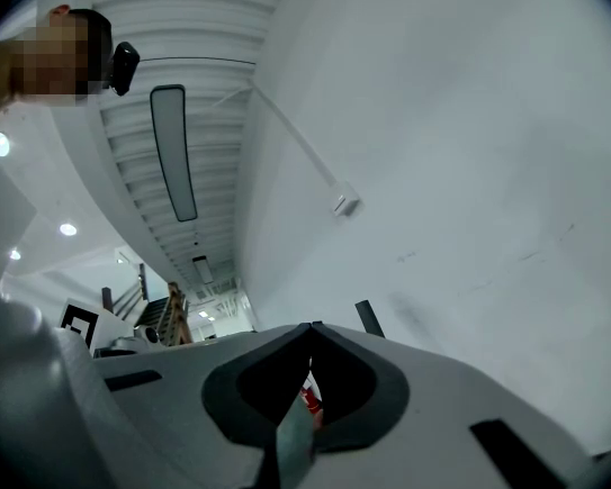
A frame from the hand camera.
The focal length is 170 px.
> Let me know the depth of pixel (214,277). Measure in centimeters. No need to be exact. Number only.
366
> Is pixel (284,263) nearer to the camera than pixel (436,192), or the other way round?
pixel (436,192)
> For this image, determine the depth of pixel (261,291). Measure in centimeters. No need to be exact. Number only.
194
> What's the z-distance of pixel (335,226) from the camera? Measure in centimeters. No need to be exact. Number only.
63
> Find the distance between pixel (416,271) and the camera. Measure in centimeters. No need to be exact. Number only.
41
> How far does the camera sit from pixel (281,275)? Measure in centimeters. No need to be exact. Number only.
124
